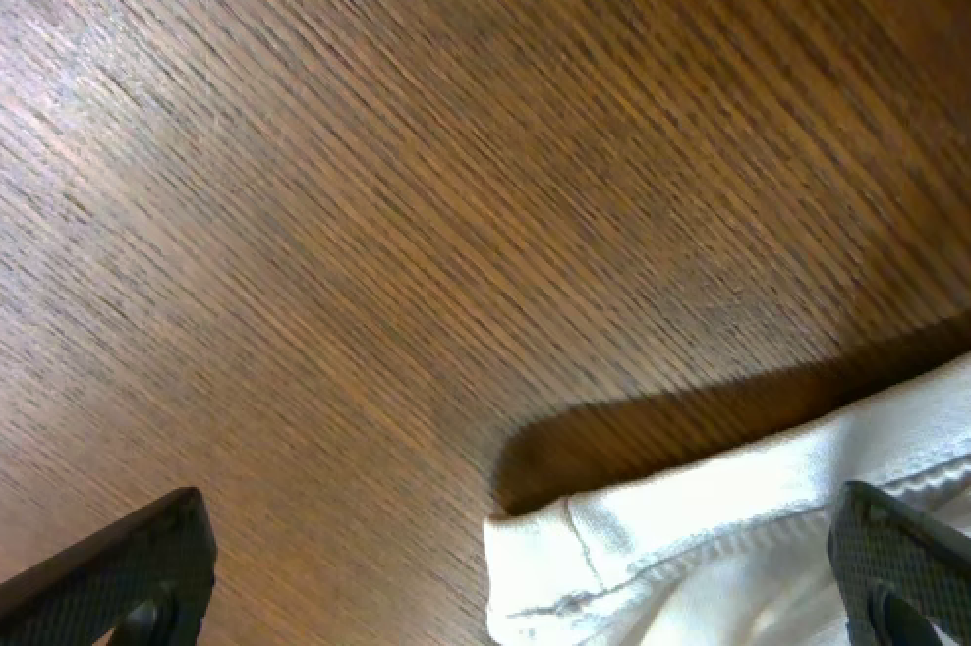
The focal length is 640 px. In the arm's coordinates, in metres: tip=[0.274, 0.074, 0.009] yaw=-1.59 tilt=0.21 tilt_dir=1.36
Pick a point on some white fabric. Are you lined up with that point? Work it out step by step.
White fabric: pixel (675, 558)
Spot straight below the gripper: (545, 438)
Error right in the image ≈ 0.025 m
Error up in the image ≈ -0.024 m
Image right, in the arm's axes = (cos(yaw), sin(yaw)) = (cos(-1.59), sin(-1.59)) = (-0.019, -1.000)
Image up, in the arm's axes = (-sin(yaw), cos(yaw)) = (1.000, -0.019)
Move = error right × image right + error up × image up = 0.025 × (-0.019, -1.000) + (-0.024) × (1.000, -0.019) = (-0.024, -0.025) m
New position = tip + move = (0.274, 0.074) + (-0.024, -0.025) = (0.250, 0.049) m
Length of the move = √((-0.024)² + (-0.025)²) = 0.035 m
Lined up (within 0.02 m)? 0.035 ≥ 0.02, so no
